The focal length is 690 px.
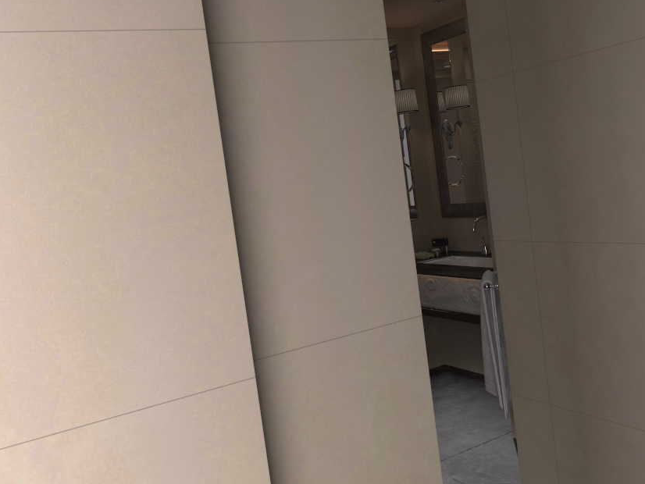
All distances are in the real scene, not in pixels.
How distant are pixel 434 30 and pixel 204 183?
393 centimetres

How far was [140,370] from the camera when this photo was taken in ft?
3.84

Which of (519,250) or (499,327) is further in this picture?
(499,327)

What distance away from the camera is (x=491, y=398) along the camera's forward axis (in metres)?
4.36

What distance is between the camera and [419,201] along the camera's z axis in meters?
5.07

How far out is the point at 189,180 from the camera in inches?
47.4

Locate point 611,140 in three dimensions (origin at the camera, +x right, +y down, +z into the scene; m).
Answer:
(0.94, -0.33, 2.26)

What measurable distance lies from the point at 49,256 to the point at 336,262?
0.61m

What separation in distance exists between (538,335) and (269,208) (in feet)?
5.34

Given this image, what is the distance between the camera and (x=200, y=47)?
1.21 m

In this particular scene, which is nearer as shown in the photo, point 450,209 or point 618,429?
point 618,429

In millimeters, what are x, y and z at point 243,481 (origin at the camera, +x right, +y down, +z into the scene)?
(-144, 435, 1267)

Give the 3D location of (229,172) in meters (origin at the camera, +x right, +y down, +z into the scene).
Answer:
(-0.18, -0.14, 1.36)

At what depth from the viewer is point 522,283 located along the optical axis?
8.86 feet

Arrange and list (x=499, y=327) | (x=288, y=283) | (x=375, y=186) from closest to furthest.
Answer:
(x=288, y=283) < (x=375, y=186) < (x=499, y=327)

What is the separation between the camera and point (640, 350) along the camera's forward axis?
90.4 inches

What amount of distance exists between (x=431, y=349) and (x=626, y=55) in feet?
10.8

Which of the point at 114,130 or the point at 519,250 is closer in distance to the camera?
the point at 114,130

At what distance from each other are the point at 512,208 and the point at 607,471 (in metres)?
1.00

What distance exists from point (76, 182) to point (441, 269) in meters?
3.42

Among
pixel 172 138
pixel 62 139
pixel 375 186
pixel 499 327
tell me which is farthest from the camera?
pixel 499 327

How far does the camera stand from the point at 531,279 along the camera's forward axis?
2.65 m

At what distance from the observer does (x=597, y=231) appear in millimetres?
2360
